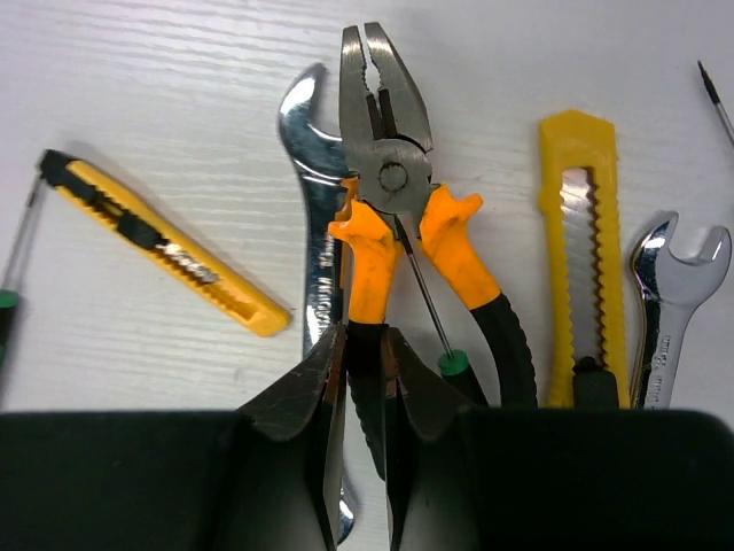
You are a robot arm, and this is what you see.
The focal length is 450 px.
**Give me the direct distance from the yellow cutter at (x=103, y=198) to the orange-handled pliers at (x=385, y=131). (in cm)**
Roughly 10.1 centimeters

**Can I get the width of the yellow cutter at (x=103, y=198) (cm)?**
Roughly 1.4 centimeters

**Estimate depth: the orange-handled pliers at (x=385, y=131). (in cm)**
Roughly 13.3 centimeters

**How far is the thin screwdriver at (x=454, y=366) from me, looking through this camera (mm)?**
Roughly 152 millimeters

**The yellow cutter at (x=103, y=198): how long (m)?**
Roughly 0.101 meters

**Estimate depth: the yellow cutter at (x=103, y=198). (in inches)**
Roughly 6.1 inches

